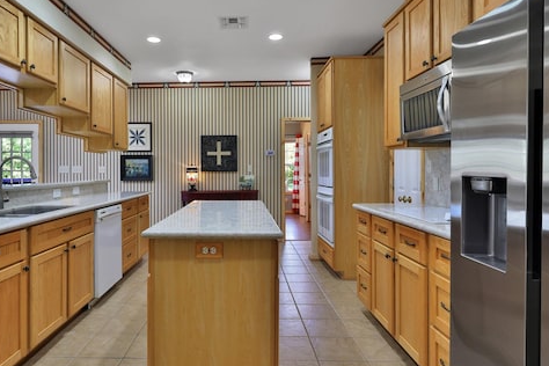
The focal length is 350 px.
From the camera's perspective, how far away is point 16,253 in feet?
6.22

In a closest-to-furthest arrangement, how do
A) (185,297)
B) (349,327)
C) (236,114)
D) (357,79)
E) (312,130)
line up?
1. (185,297)
2. (349,327)
3. (357,79)
4. (312,130)
5. (236,114)

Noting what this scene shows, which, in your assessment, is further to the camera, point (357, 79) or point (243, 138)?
point (243, 138)

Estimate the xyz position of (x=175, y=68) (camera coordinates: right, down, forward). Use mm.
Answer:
(-1500, -1717, 5107)

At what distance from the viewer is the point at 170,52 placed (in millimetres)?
4385

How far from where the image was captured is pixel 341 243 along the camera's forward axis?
4.09 meters

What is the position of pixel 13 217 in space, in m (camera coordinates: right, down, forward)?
(-1.78, 0.23, 2.22)

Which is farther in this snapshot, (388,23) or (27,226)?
(388,23)

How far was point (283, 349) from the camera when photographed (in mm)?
2415

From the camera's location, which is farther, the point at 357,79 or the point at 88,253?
the point at 357,79

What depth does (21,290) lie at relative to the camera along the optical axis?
194cm

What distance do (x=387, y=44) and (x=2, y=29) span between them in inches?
114

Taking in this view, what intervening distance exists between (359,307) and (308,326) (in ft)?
2.10

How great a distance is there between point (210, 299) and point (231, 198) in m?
4.07

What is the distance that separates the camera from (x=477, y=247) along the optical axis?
4.67 feet

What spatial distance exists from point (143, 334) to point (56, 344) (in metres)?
0.58

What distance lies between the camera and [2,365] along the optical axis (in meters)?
1.76

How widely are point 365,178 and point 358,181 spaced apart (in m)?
0.08

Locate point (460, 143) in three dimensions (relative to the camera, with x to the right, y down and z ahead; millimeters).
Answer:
(712, -156, 1426)

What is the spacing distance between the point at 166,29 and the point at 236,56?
3.81ft

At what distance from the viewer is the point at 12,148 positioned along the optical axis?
5639mm

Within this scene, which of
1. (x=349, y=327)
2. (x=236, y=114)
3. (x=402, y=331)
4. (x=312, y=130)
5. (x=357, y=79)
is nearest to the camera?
(x=402, y=331)

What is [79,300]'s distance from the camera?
2.70 meters
